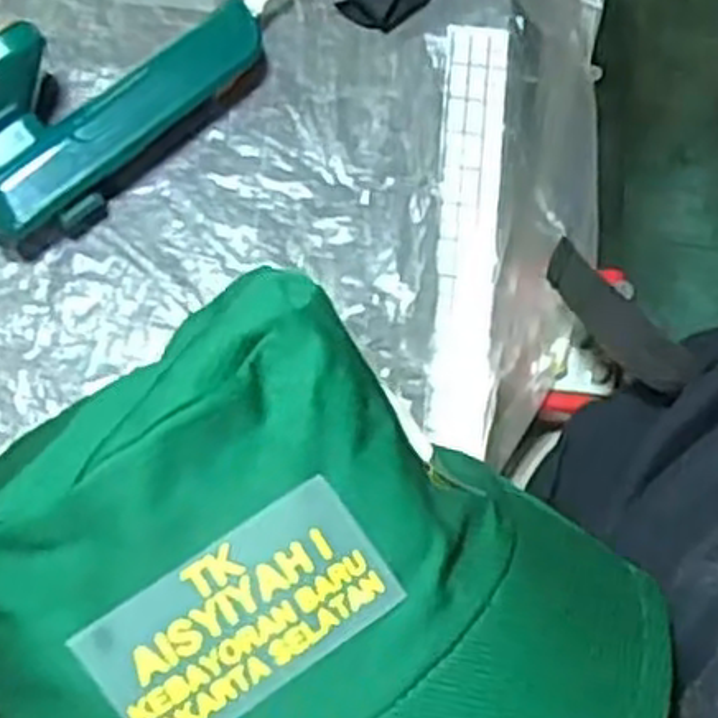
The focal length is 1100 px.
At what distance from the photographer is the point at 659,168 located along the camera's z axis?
148.5 cm

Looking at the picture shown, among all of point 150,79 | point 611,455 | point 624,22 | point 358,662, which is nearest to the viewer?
point 358,662

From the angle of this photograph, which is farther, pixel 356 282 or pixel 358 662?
pixel 356 282

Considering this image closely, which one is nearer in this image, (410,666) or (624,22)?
(410,666)

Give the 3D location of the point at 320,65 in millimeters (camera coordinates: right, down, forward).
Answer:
(-21, -156, 580)

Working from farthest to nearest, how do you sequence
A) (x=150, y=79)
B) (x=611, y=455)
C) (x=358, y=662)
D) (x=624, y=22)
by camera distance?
(x=624, y=22) > (x=150, y=79) > (x=611, y=455) > (x=358, y=662)

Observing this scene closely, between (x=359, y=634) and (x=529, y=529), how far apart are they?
7.5cm

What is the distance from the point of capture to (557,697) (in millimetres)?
275

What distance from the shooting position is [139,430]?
0.261 m

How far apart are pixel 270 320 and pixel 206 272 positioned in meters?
0.274

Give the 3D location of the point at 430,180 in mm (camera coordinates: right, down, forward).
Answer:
(37, -92, 561)

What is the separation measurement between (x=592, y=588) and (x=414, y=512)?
0.069m

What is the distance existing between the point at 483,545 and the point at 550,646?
30 millimetres

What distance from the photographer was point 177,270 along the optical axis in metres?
0.550

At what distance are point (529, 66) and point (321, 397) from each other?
362 millimetres

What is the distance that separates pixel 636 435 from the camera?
1.532 ft

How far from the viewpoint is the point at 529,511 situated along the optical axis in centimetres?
33.1

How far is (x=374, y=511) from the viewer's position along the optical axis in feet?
0.889

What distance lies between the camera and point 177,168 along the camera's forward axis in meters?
0.563

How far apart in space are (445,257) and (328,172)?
0.249 ft

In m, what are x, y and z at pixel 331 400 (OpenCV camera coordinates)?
(-0.007, 0.011, 0.277)

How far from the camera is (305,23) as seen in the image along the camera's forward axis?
0.585 m

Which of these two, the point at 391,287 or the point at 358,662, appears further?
the point at 391,287
